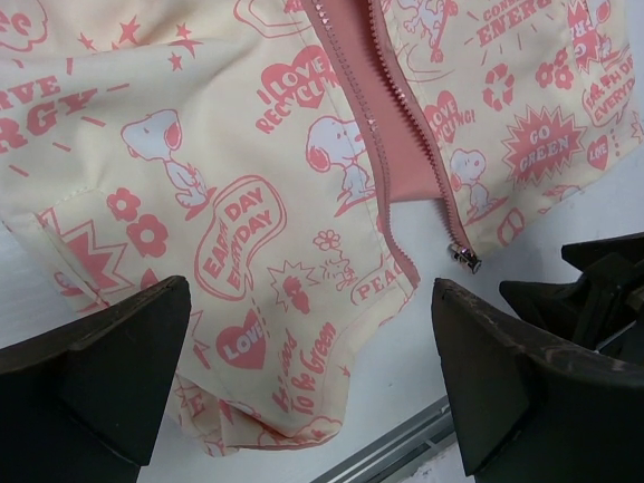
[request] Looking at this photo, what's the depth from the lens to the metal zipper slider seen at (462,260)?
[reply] 12.4 in
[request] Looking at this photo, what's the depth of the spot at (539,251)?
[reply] 14.0 in
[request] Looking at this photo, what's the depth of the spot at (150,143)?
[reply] 8.1 in
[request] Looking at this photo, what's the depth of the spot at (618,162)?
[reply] 15.0 in
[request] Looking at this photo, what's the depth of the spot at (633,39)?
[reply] 14.2 in
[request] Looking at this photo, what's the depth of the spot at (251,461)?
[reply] 10.6 in
